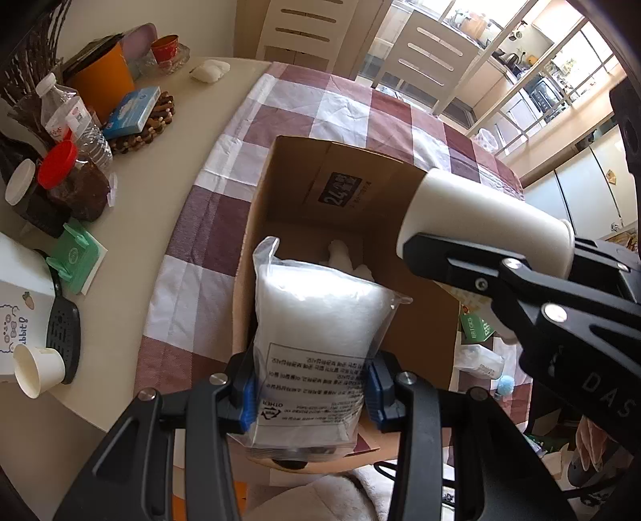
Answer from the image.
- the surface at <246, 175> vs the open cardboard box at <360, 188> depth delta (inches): 4.1
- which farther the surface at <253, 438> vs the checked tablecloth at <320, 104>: checked tablecloth at <320, 104>
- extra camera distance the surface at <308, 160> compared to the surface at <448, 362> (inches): 1.3
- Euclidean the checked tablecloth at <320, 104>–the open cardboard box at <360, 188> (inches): 11.9
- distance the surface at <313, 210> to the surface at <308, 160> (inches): 3.3
